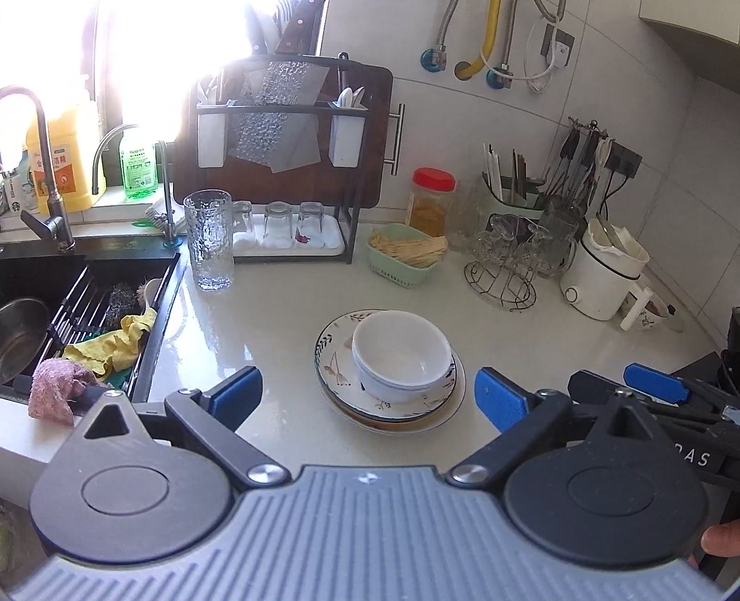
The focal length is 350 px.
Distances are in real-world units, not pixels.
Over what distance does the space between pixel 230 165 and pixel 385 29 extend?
15.94 inches

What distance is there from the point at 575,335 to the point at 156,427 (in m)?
0.723

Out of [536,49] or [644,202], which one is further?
[644,202]

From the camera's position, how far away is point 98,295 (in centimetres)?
57.9

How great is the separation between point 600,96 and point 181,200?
1.063 meters

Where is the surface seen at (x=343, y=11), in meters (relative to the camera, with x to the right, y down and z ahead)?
(-0.051, -0.536, 0.510)

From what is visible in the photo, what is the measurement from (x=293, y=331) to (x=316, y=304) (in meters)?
0.072

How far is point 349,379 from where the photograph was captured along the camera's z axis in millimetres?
429

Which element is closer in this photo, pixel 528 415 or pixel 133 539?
pixel 133 539

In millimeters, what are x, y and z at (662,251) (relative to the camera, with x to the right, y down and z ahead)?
(1089, -142, 950)

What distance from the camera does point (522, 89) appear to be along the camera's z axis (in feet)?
2.170

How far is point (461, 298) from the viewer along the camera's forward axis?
2.140ft

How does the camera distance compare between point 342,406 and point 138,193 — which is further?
point 138,193

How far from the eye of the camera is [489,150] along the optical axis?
69.4 centimetres

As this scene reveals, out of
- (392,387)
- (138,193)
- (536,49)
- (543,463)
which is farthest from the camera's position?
(138,193)

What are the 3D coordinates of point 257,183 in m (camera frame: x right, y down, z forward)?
(-0.212, -0.202, 0.617)

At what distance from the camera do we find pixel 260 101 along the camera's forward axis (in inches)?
18.11

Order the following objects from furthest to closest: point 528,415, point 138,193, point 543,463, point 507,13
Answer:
point 138,193
point 507,13
point 528,415
point 543,463

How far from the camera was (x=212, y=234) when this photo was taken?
49.1 cm

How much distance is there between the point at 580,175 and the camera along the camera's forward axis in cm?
74.0

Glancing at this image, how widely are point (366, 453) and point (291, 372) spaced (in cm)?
15.0

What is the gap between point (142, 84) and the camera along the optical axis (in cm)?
58.5

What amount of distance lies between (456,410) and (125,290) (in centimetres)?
63.6
